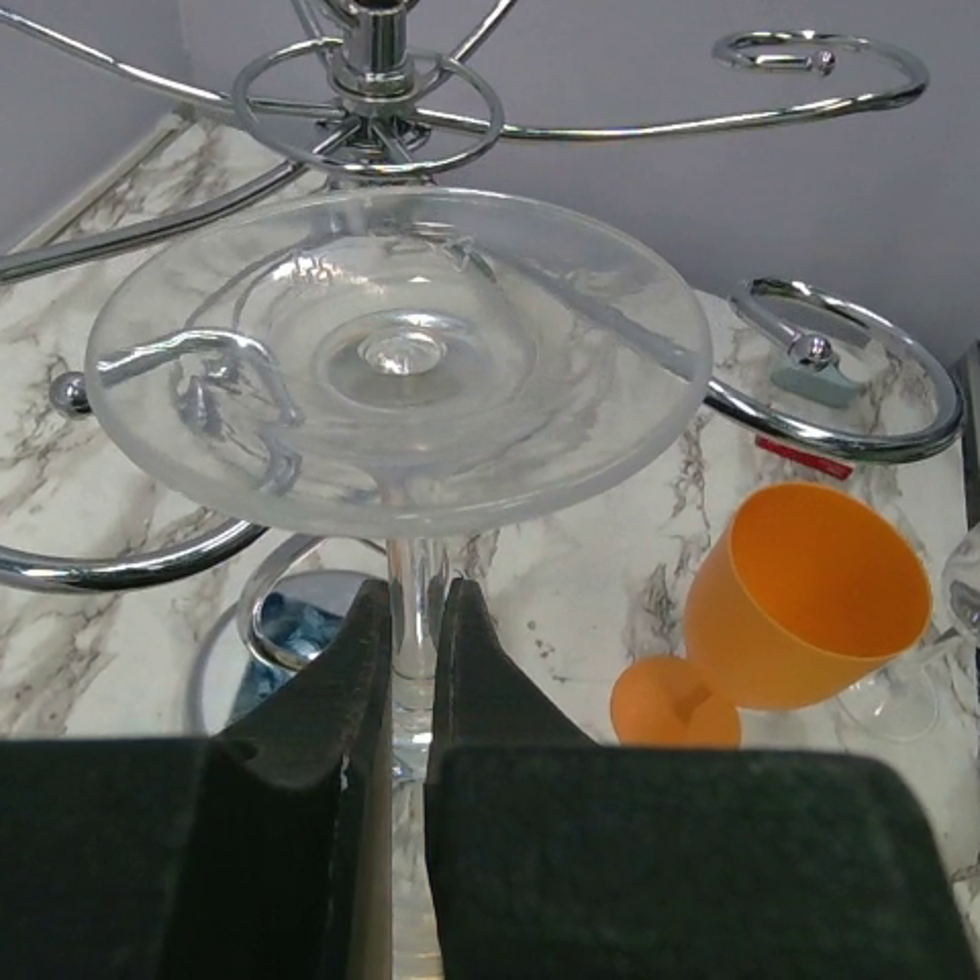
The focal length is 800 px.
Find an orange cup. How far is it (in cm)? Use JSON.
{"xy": [809, 593], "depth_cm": 36.9}
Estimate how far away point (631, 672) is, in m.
0.458
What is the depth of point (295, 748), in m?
0.076
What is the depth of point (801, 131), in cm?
61.3
